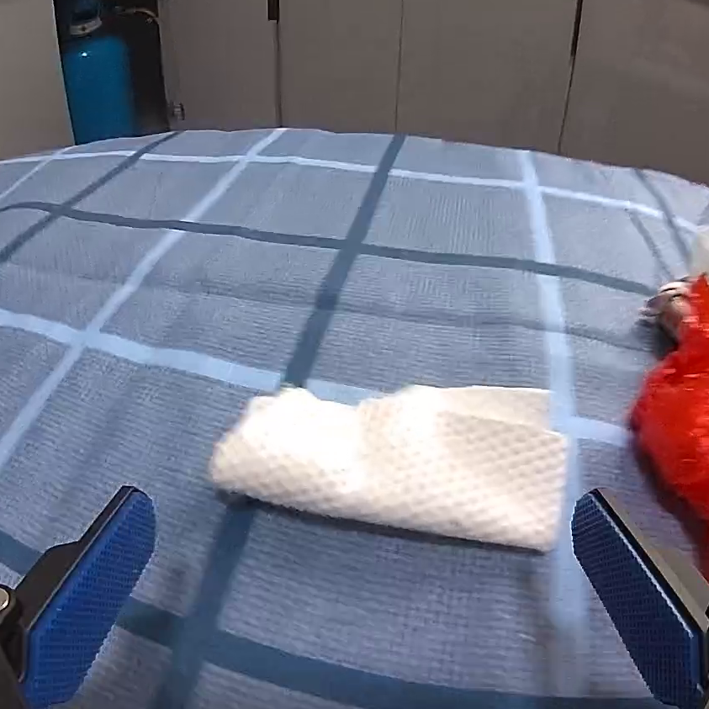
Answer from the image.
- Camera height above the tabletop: 14.5 cm.
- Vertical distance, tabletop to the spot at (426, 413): 1.9 cm.
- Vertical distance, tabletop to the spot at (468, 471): 1.6 cm.
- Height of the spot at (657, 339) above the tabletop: 0.0 cm.
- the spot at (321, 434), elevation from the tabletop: 1.9 cm.
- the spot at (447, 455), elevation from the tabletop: 1.7 cm.
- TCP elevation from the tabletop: 3.1 cm.
